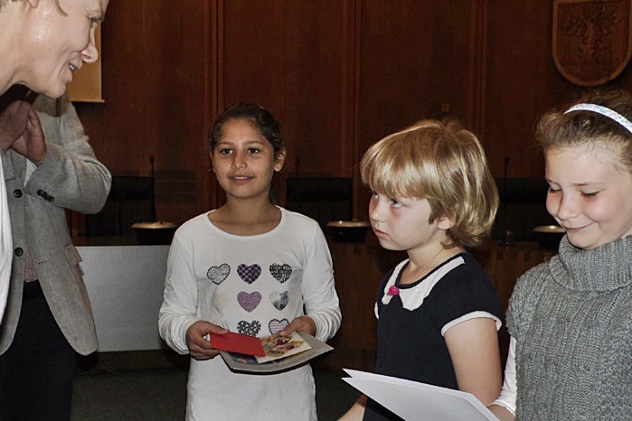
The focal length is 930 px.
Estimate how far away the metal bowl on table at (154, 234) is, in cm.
564.1
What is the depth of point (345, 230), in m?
5.754
